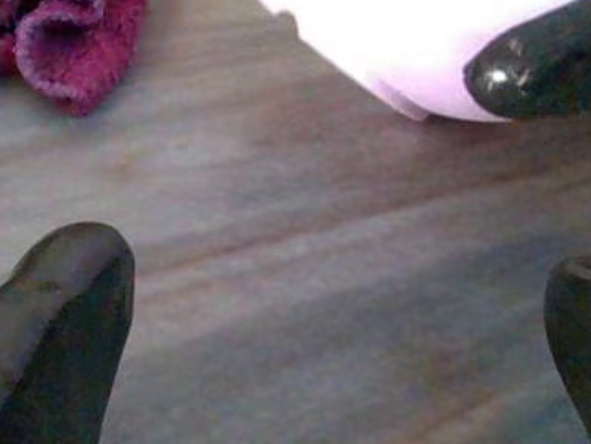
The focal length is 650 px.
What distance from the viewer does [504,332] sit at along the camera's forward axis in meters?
0.135

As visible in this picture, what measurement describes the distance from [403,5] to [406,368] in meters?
0.071

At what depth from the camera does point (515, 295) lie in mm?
143

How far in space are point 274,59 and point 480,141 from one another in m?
0.073

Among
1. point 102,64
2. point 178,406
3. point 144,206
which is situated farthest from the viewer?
point 102,64

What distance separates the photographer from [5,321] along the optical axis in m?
0.069

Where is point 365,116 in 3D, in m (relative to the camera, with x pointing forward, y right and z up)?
(0.193, 0.021, 0.031)

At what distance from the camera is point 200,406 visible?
0.378 feet

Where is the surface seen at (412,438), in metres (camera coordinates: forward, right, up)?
(0.114, 0.021, -0.039)

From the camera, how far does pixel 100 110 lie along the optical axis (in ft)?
0.597

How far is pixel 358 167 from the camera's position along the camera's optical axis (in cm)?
17.3

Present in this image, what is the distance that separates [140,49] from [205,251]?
0.314 feet

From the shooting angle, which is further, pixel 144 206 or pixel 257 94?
pixel 257 94

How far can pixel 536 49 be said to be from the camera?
0.336 feet

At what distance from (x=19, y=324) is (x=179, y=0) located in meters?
0.197

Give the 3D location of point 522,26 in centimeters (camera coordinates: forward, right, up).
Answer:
(10.7, 3.8, 3.3)

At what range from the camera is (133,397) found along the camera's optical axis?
0.115 metres

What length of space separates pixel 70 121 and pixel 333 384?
0.106m

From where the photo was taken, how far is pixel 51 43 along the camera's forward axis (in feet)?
0.596

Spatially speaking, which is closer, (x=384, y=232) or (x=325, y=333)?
(x=325, y=333)

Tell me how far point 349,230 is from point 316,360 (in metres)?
0.039

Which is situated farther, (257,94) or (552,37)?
(257,94)

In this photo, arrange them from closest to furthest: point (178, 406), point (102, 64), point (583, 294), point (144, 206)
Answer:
point (583, 294) < point (178, 406) < point (144, 206) < point (102, 64)
